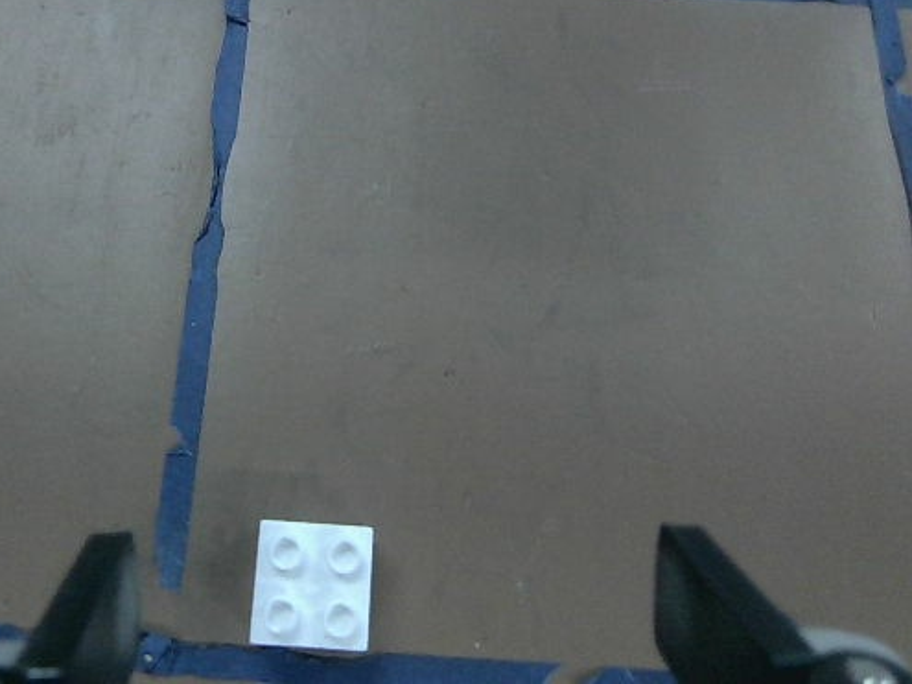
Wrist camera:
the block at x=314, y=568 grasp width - 3.1 centimeters
